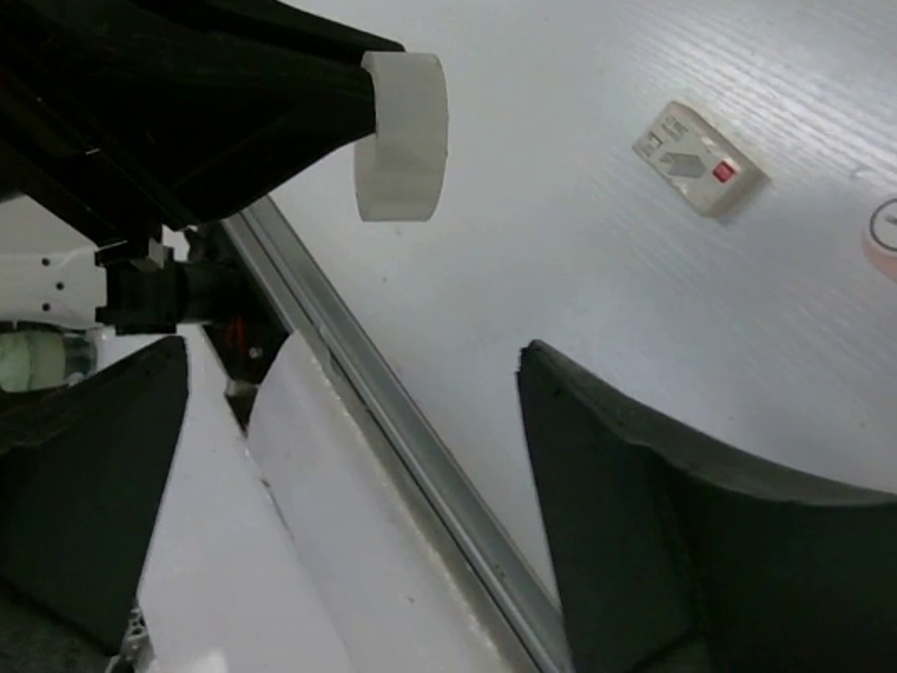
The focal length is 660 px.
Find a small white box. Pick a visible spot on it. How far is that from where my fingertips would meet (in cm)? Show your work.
Where the fingertips would meet: at (351, 352), depth ≈ 14.9 cm
Small white box: at (684, 147), depth ≈ 32.2 cm
Ahead = object depth - fingertip depth = 32.2 - 14.9 = 17.3 cm
Right of the fingertips ≈ 15.7 cm
Down from the fingertips ≈ -7.8 cm
Distance = sqrt(ahead^2 + right^2 + down^2) = sqrt(17.3^2 + 15.7^2 + (-7.8)^2) = 24.6 cm
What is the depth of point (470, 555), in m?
0.436
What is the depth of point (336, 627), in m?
0.533
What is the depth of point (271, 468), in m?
0.612
